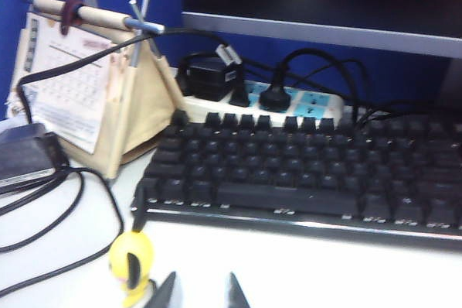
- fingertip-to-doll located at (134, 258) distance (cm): 13.3
